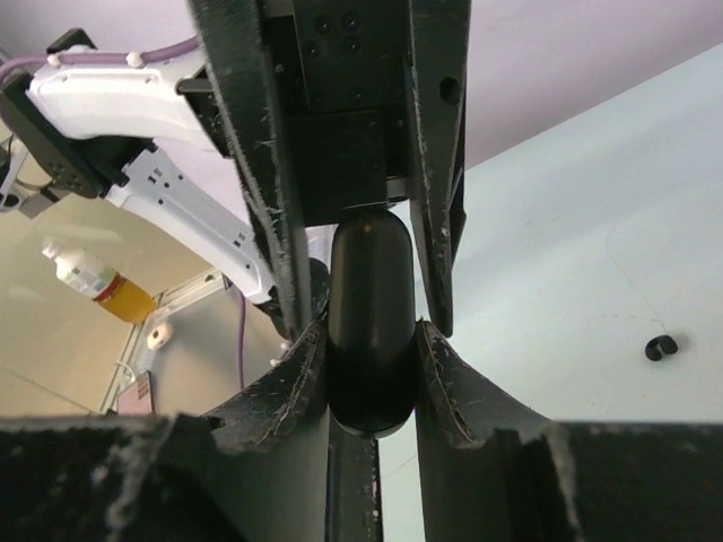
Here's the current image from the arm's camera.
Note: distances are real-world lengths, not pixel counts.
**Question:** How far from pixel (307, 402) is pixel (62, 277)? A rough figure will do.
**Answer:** 1.01 metres

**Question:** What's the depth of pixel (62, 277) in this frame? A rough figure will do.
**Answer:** 0.93 metres

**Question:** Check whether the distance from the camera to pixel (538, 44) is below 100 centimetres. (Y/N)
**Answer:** Y

